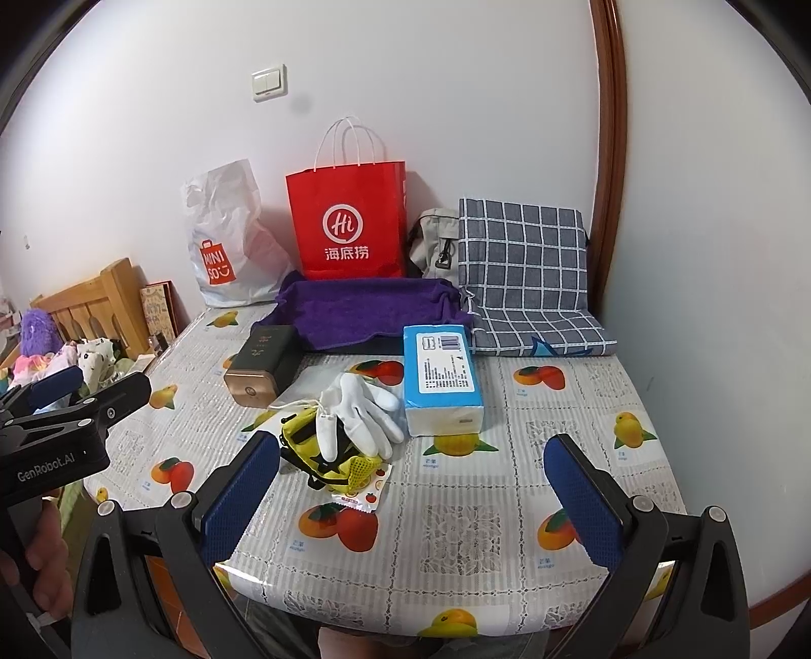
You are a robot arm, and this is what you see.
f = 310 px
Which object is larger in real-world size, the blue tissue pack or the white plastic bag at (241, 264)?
white plastic bag
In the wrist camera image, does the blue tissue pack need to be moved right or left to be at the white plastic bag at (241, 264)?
left
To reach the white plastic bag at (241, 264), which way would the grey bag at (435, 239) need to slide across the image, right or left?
left
